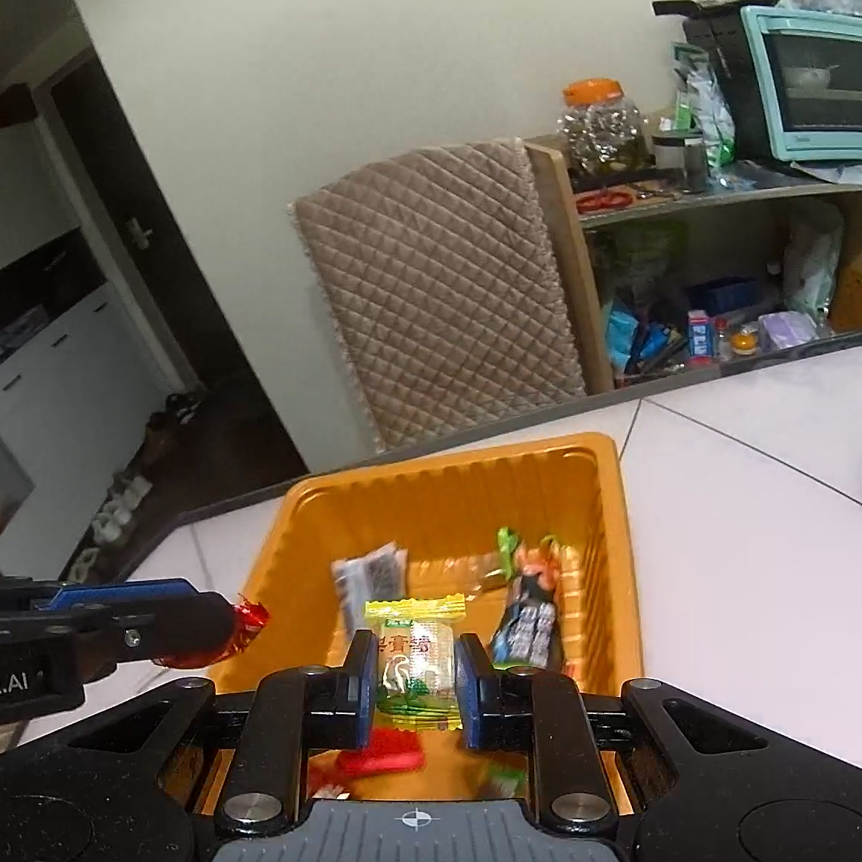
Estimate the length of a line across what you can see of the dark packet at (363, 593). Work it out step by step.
Physical size ≈ 4.4 cm
Edges: (339, 602), (406, 579)
Size in the image = √((406 − 339)² + (602 − 579)²) = 71 px
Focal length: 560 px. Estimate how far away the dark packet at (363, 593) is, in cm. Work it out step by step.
Depth = focal length × physical size / size in the image = 560 × 4.4 / 71 = 34.7 cm
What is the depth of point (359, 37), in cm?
80.0
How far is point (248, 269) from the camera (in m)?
1.148
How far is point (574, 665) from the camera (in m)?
0.281
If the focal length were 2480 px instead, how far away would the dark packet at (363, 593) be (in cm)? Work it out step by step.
Depth = focal length × physical size / size in the image = 2480 × 4.4 / 71 = 153.7 cm
